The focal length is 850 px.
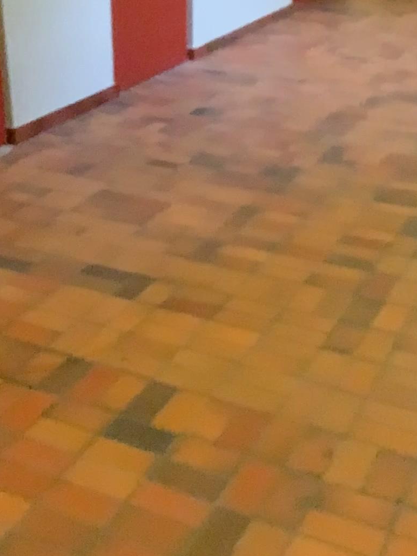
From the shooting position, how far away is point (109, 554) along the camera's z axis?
6.61 feet

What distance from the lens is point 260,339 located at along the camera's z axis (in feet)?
9.48

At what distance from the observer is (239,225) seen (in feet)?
12.2

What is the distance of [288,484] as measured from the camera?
7.36ft

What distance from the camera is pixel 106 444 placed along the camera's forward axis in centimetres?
238

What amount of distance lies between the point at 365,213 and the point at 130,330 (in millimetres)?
1430

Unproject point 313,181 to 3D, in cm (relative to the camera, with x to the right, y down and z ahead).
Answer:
(52, -48, 422)

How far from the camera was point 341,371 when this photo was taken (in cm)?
272

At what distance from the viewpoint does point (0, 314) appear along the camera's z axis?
3.02 metres

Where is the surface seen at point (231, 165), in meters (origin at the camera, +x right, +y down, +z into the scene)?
(0.12, -0.60, 4.44)

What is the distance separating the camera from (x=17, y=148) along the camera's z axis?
4.69 meters

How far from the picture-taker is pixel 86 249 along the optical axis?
3.51 m

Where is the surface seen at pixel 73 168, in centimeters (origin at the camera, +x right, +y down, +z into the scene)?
(-71, -57, 440)
